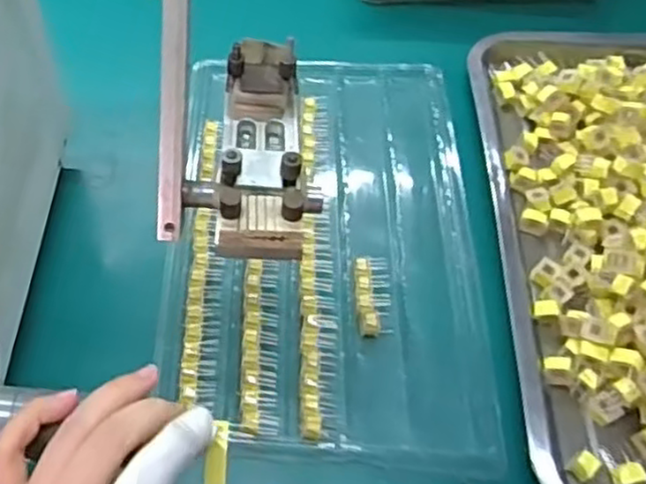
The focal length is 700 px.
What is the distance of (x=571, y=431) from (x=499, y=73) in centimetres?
27.7

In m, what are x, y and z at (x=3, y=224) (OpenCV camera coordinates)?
(-0.186, -0.009, 0.387)

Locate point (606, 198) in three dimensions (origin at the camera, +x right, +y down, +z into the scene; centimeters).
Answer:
(19.0, -3.3, 51.7)

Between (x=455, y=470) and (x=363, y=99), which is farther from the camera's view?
(x=363, y=99)

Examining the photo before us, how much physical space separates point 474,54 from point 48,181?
0.36 m

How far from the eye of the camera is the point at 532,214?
53.1 cm

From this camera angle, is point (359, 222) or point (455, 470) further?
point (359, 222)

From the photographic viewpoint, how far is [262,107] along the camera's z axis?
14.72 inches

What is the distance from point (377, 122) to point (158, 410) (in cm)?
33.3

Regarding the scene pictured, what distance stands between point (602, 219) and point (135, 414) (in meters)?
0.36

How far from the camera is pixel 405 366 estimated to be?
48.0 cm

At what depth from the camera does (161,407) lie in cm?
31.3

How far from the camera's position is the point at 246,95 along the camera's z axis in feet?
1.21

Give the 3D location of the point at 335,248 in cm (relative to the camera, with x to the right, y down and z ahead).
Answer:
(0.7, 0.3, 51.1)

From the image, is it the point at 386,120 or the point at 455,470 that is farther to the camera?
the point at 386,120

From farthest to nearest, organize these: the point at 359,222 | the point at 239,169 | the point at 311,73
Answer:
the point at 311,73
the point at 359,222
the point at 239,169

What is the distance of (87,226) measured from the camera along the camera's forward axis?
1.727 ft

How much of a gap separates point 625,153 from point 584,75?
6.9 centimetres

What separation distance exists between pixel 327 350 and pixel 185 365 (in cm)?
9.3

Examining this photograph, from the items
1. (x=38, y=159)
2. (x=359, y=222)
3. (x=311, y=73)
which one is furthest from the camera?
(x=311, y=73)

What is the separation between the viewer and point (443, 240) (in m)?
0.53

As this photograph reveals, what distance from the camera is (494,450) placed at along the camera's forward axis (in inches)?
17.86

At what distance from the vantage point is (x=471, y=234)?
0.53 m
